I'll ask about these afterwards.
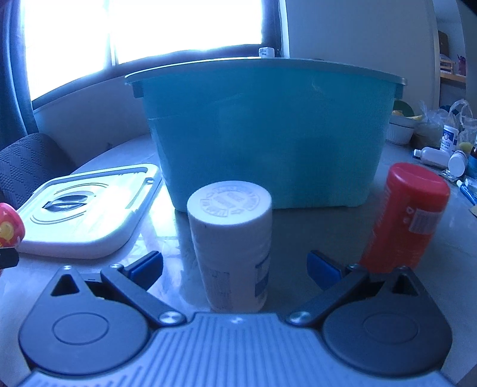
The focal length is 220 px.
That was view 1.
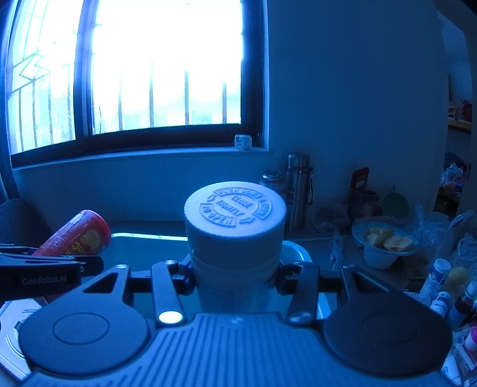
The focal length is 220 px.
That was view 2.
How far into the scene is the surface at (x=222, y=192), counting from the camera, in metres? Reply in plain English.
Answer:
The photo places the surface at (x=222, y=192) at a depth of 0.095m.
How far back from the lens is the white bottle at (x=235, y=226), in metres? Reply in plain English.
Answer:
The estimated depth of the white bottle at (x=235, y=226) from the camera is 0.079m.
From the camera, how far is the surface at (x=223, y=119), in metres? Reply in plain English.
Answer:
The camera is separated from the surface at (x=223, y=119) by 0.799m.
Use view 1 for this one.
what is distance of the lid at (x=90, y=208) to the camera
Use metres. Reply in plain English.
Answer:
The photo places the lid at (x=90, y=208) at a depth of 0.266m.
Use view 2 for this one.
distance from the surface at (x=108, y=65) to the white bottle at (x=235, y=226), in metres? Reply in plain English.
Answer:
The segment joining the surface at (x=108, y=65) and the white bottle at (x=235, y=226) has a length of 0.977m.
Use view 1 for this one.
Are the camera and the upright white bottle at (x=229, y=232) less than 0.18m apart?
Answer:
yes
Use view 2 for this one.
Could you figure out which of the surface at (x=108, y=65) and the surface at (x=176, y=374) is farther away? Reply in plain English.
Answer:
Of the surface at (x=108, y=65) and the surface at (x=176, y=374), the one sitting further away is the surface at (x=108, y=65).
